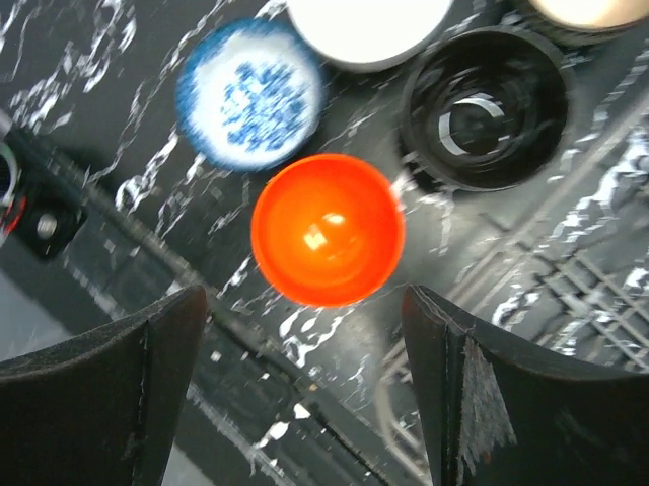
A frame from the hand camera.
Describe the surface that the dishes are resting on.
They rest on a black surface with white marble-like veins.
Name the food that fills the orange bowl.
None; the orange bowl is empty.
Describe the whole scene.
An empty orange bowl sits between two dark gripper fingers on a black surface with white marble-like veins. Around it are a blue and white dish, a plain white dish, a black bowl and a partly visible pale round item. A wire rack is on the right.
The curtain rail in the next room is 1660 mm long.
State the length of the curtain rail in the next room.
1660 mm
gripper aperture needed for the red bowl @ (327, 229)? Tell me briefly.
Around 114 mm, I'd say.
